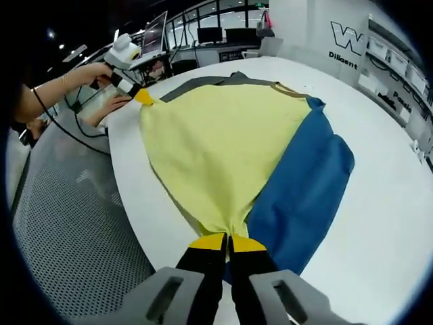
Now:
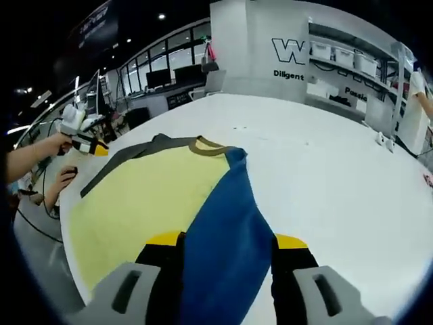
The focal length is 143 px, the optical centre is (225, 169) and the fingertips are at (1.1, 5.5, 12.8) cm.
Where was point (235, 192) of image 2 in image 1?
[320, 126]
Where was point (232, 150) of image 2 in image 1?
[311, 98]
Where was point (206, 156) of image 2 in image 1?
[289, 96]
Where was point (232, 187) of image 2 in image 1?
[318, 122]
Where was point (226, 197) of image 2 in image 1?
[315, 127]
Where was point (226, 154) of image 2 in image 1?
[307, 98]
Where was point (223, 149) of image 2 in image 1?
[303, 95]
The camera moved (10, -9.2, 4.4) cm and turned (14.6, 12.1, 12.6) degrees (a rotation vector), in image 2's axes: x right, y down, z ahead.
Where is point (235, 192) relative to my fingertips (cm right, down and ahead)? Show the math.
Match in image 1: (320, 126)
Lens distortion: too large to triangulate
Estimated depth ≈ 22.7 cm
Right of the camera = (x − centre x) × depth ÷ focal length = (235 − 225) × 22.7 ÷ 143 = 1.6 cm
Down from the camera = (y − centre y) × depth ÷ focal length = (192 − 169) × 22.7 ÷ 143 = 3.7 cm
Offset = (right, down, depth) − fingertips = (1.6, 3.7, 22.7) − (1.1, 5.5, 12.8) = (0.5, -1.8, 9.9) cm
If I closed now, would that point be between the fingertips? no
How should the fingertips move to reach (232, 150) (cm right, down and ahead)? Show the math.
Match in image 1: (311, 98)
Lens distortion: too large to triangulate
Estimated depth ≈ 31.2 cm
Right of the camera = (x − centre x) × depth ÷ focal length = (232 − 225) × 31.2 ÷ 143 = 1.5 cm
Down from the camera = (y − centre y) × depth ÷ focal length = (150 − 169) × 31.2 ÷ 143 = -4.1 cm
Offset = (right, down, depth) − fingertips = (1.5, -4.1, 31.2) − (1.1, 5.5, 12.8) = (0.4, -9.6, 18.4) cm
If I closed now, would that point be between the fingertips? no
